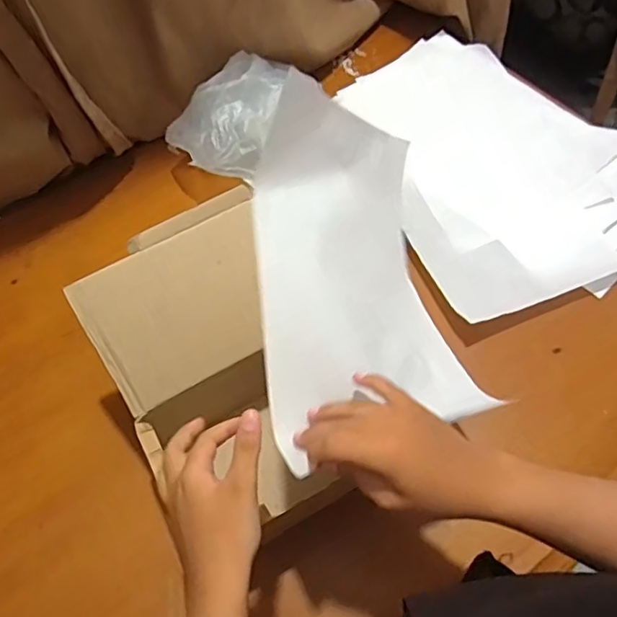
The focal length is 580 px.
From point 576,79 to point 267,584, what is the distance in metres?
1.791

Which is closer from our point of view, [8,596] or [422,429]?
[422,429]

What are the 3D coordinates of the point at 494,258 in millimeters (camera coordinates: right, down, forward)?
(226, -61, 698)

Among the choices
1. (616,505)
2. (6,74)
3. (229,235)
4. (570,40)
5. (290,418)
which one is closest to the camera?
(616,505)

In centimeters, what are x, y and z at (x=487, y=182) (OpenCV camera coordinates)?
(22.8, -16.0, 73.4)

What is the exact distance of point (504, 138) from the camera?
30.01 inches

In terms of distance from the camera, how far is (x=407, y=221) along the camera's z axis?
736 mm

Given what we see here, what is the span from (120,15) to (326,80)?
319 mm

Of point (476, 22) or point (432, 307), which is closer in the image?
point (432, 307)

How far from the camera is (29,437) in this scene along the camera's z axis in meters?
0.666

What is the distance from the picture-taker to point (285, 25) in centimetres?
76.4

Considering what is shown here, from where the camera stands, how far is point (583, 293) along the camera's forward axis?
67.6 centimetres

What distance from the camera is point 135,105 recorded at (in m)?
0.786

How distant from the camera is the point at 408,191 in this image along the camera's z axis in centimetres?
74.3

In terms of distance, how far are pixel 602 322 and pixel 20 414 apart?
684 millimetres

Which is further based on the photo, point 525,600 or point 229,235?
point 229,235

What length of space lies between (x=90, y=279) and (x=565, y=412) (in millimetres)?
503

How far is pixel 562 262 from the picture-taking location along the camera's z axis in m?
0.679

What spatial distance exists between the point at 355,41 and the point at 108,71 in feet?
1.326

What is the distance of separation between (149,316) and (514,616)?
0.393 m

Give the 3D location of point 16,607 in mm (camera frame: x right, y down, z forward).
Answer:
(-288, 295, 569)

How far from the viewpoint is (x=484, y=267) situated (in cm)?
70.3

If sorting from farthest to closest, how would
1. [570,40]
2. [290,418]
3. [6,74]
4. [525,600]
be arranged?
[570,40], [6,74], [290,418], [525,600]
